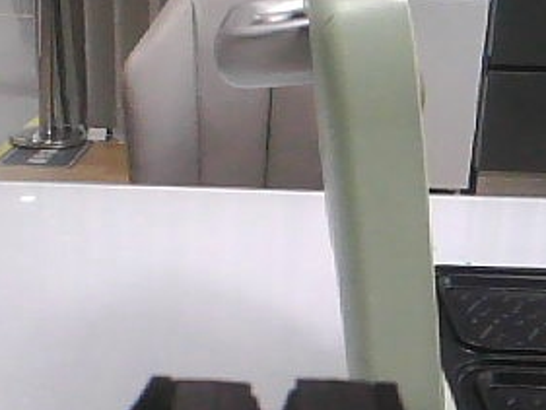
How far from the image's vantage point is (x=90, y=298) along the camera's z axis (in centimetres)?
68.7

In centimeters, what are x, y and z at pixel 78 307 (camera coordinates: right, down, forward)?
(-13.7, 7.3, 67.1)

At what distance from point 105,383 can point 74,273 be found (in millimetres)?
182

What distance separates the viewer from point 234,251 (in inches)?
30.97

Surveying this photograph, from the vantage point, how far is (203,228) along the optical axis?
0.84m

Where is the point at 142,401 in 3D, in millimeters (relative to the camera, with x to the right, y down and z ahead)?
(-15, 22, 108)

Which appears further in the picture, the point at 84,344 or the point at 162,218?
the point at 162,218

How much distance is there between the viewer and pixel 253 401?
11.0cm

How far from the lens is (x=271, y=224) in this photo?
0.85 metres

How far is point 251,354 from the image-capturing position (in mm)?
606

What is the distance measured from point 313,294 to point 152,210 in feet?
0.79

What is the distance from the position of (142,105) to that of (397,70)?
4.376 feet

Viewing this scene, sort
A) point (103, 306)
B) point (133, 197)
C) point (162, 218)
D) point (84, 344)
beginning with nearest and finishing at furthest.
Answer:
point (84, 344) < point (103, 306) < point (162, 218) < point (133, 197)

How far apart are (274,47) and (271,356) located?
0.951 ft

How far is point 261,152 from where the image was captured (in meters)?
1.73

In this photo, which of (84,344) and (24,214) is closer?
(84,344)

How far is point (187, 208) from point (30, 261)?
18.7 cm

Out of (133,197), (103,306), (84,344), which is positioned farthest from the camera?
(133,197)

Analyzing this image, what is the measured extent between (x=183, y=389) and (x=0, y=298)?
23.69 inches

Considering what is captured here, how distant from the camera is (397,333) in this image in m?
0.33

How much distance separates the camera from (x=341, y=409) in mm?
106

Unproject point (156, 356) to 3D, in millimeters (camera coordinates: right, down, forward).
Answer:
(-74, 96, 600)

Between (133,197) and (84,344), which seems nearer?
(84,344)
